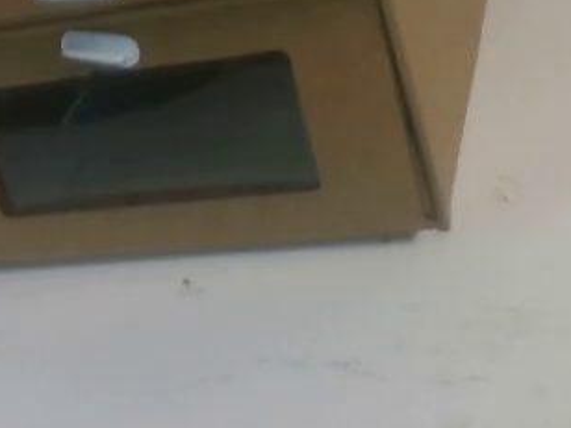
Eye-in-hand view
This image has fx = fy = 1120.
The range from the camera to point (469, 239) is twenty-one inches.
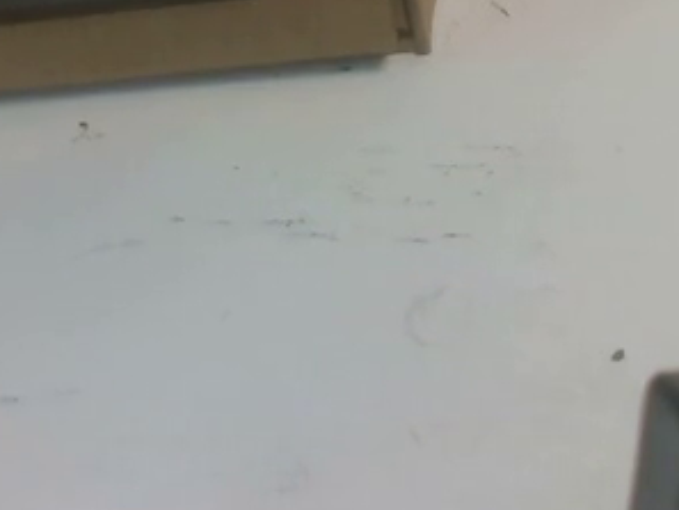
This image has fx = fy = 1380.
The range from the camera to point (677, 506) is four inches.
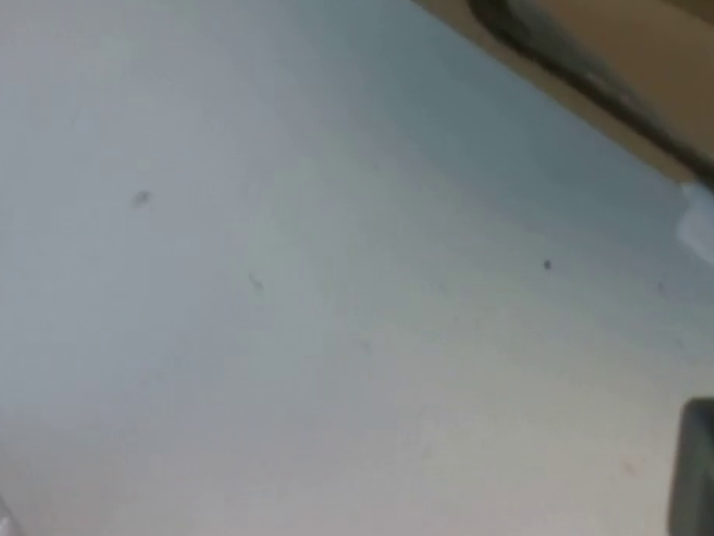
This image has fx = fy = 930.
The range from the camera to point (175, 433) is sixteen inches.
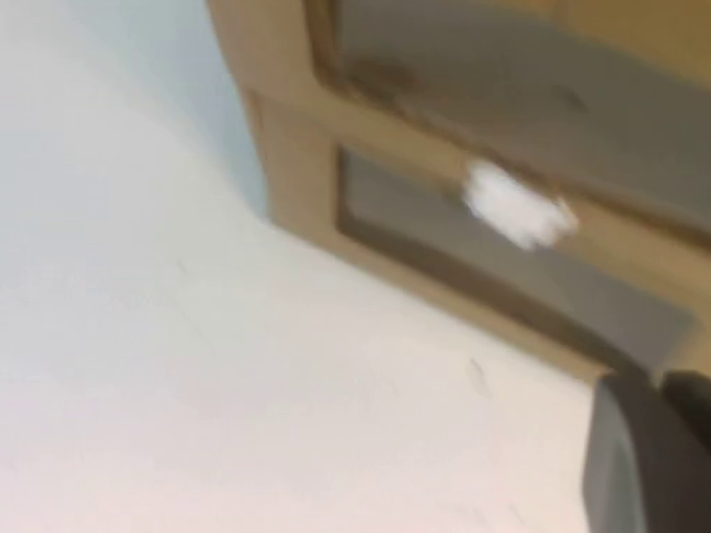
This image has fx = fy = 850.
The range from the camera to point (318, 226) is nineteen inches.
